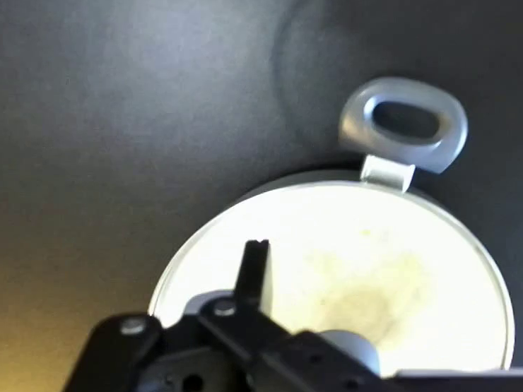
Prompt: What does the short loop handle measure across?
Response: 53 mm.

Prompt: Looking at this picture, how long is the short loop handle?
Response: 80 mm.

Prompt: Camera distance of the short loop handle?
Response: 336 mm.

